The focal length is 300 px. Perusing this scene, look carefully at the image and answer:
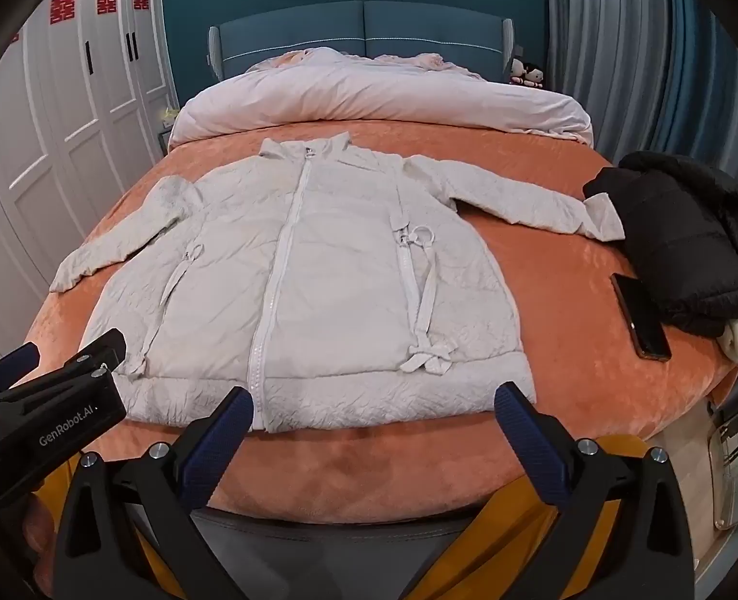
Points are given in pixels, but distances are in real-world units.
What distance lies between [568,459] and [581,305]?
0.35m

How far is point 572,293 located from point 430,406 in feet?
0.91

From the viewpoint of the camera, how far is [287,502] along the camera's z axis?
20.4 cm

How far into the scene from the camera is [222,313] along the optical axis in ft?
0.91

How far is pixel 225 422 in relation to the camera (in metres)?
0.09

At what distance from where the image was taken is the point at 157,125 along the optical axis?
4.387 ft

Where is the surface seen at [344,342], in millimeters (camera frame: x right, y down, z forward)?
(-21, 36, 250)

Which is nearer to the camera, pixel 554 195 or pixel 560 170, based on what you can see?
pixel 554 195

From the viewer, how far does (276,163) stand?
565mm

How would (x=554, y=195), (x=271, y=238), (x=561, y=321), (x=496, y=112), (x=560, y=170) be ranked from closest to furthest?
(x=561, y=321) → (x=271, y=238) → (x=554, y=195) → (x=560, y=170) → (x=496, y=112)

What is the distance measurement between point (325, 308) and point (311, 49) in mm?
1571

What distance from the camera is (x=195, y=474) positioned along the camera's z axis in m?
0.07

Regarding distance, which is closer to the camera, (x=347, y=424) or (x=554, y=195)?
(x=347, y=424)

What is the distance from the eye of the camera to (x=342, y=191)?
0.48 m

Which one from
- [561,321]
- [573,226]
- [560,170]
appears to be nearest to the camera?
[561,321]

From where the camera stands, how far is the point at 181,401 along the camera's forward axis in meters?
0.21

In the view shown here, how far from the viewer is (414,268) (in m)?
0.33

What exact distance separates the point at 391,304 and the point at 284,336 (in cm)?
10.4

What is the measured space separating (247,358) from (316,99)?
3.066 feet

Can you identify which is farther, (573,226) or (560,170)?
(560,170)

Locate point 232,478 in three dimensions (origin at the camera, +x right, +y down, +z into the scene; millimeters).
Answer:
(-124, 161, 211)

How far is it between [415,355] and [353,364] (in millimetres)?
51

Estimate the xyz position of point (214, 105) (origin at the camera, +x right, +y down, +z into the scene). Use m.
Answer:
(-0.581, -0.727, 0.819)
